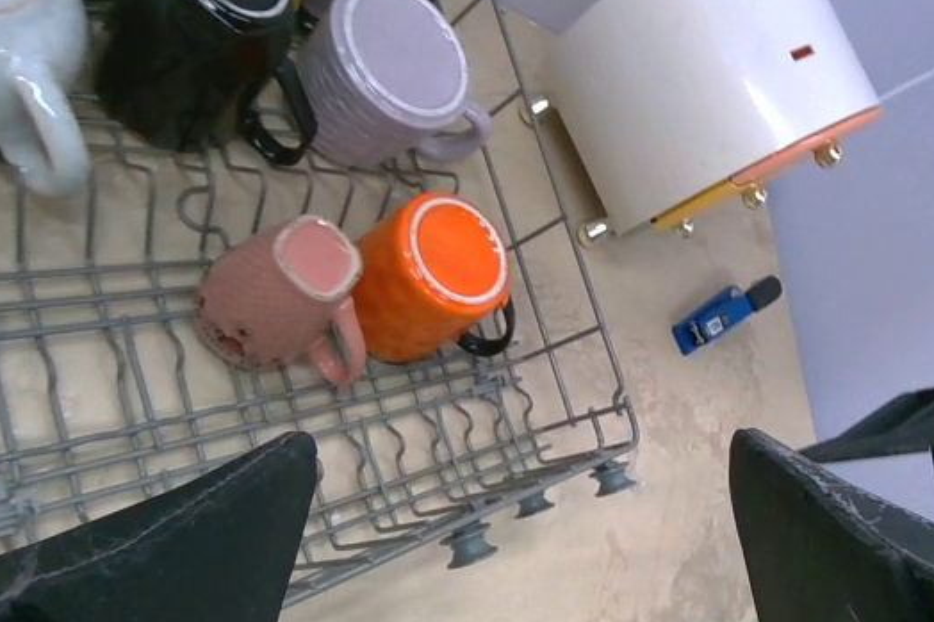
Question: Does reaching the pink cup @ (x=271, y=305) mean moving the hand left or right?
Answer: Hmm, left.

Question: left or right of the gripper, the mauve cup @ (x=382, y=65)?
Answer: Left, I think.

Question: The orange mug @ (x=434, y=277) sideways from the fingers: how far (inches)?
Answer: 2.4 inches to the left or so.

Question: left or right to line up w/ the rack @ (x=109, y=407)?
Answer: I'd say left.

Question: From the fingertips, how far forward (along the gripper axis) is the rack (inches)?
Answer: About 5.0 inches along the axis.

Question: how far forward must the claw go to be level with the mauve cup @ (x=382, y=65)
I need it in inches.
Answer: 12.5 inches.

